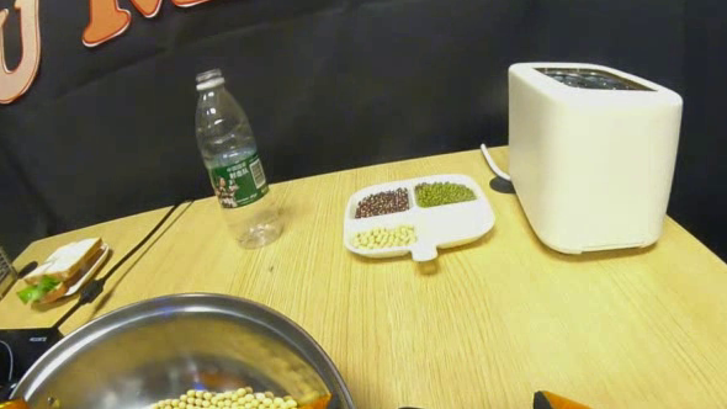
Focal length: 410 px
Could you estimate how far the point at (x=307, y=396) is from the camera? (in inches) 7.5 inches
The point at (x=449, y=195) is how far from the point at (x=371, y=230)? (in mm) 98 millimeters
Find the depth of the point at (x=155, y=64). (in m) 0.582 meters
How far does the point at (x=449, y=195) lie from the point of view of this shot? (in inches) 16.3 inches
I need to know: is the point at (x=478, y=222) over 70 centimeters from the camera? no
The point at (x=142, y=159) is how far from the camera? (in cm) 66.2 centimeters
